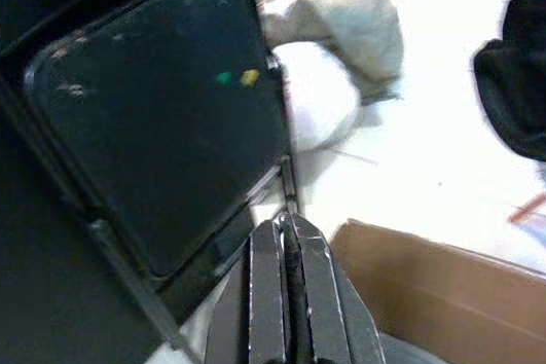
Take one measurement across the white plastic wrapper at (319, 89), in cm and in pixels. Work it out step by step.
Actual size ≈ 28.6 cm
Edges: (310, 42), (331, 141)
Size in pixels = sqrt((331 - 310)^2 + (141 - 42)^2) = 101 px
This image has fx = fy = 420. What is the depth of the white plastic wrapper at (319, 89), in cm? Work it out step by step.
Distance = focal length * actual size / size in pixels = 420 * 28.6 / 101 = 118.9 cm
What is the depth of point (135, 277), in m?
0.617
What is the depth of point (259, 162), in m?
0.776
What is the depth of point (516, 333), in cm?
49.9
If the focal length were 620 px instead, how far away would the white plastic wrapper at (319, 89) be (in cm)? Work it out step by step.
Distance = focal length * actual size / size in pixels = 620 * 28.6 / 101 = 175.6 cm
